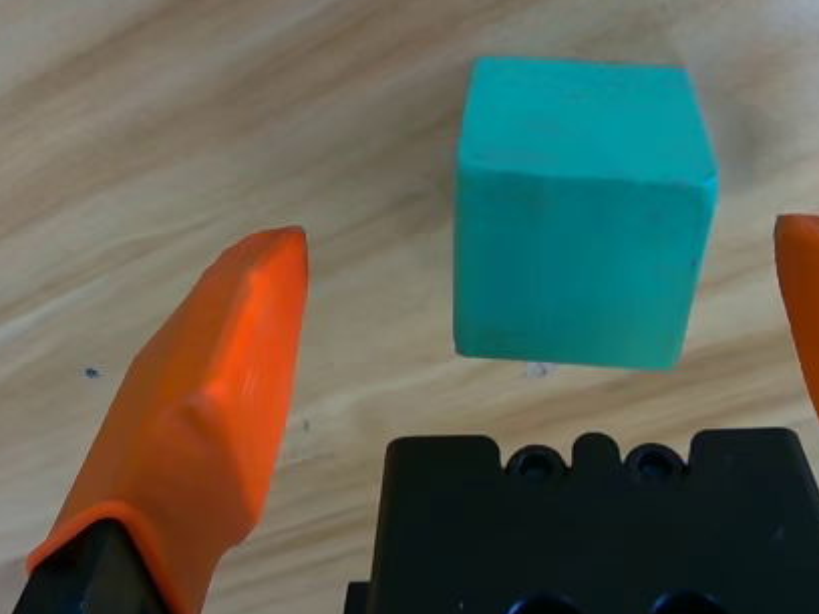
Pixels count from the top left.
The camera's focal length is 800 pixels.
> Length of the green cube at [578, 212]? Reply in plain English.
Around 55 mm, longest side.
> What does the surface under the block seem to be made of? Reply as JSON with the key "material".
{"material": "wood"}
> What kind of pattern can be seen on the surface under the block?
It has streaky bands of lighter and darker brown.
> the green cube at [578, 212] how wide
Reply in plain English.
About 39 mm, judging by the image.
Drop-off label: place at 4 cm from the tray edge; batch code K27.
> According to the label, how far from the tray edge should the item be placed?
The item should be placed 4 cm from the tray edge.
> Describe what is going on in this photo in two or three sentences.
A teal block sits on a light brown surface, between two gripper fingers with orange coverings. A black part of the gripper shows along the bottom of the view. The fingers are open and are not touching the block.
